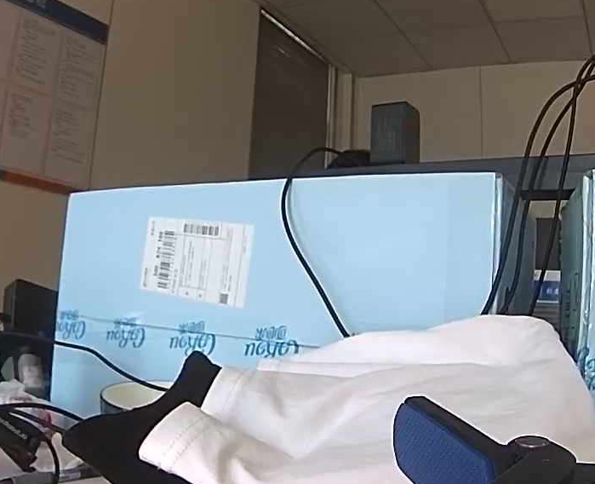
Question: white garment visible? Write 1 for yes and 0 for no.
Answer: 1

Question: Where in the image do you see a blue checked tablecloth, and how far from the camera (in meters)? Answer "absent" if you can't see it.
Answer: absent

